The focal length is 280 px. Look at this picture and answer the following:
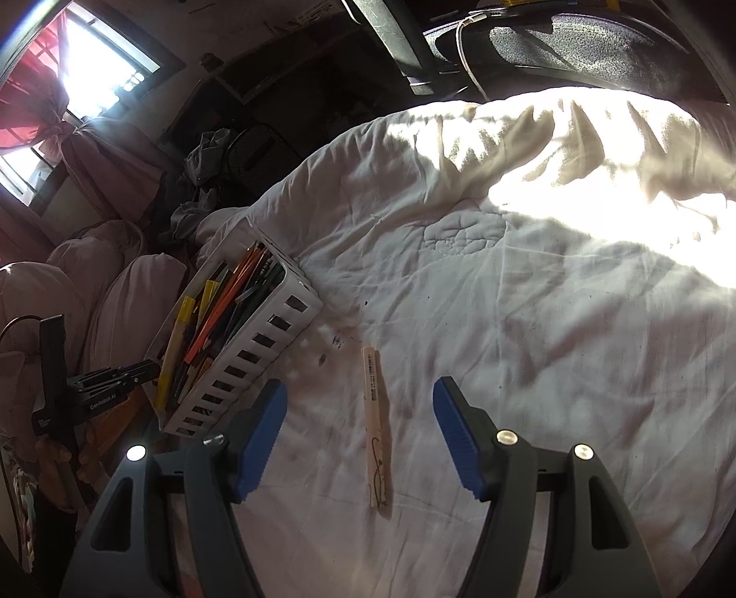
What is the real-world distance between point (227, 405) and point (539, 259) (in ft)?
1.07

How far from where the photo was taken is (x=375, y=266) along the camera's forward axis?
0.819 feet

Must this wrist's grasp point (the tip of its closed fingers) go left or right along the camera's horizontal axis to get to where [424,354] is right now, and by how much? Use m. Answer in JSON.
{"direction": "right", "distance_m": 0.040}

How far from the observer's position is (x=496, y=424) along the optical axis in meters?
0.13

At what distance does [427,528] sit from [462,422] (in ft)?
0.33

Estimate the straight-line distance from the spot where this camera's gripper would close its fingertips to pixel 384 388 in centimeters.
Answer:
6.7

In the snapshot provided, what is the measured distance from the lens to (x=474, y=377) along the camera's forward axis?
15.0 centimetres

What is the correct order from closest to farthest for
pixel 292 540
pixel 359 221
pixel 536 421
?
pixel 536 421
pixel 292 540
pixel 359 221

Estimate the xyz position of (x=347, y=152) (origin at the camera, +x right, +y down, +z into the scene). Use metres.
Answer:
(-0.013, -0.152, 0.245)

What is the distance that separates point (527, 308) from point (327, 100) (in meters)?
1.60

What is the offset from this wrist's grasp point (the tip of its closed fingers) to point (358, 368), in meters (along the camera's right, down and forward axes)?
(-0.004, 0.010, 0.093)

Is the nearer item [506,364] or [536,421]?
[536,421]

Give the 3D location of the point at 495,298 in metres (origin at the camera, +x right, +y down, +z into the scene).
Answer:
(0.079, -0.007, 0.154)

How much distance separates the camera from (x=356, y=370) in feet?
0.73

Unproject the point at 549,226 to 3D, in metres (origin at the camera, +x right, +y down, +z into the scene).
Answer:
(0.118, -0.052, 0.144)

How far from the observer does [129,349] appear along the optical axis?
0.32m

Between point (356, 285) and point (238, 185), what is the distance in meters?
0.50

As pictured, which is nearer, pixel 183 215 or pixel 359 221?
pixel 359 221

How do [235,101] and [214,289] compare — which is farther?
[235,101]

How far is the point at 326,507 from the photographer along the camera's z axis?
17.3 cm

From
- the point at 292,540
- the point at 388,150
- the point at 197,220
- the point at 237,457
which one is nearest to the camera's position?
the point at 237,457

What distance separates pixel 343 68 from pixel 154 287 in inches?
65.67

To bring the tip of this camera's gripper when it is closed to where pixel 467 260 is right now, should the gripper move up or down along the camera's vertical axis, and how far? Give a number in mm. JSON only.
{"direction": "up", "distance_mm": 69}

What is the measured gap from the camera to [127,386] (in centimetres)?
21.7

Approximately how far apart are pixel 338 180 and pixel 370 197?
43 millimetres

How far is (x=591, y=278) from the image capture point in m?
0.12

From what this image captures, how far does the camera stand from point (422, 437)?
0.16 metres
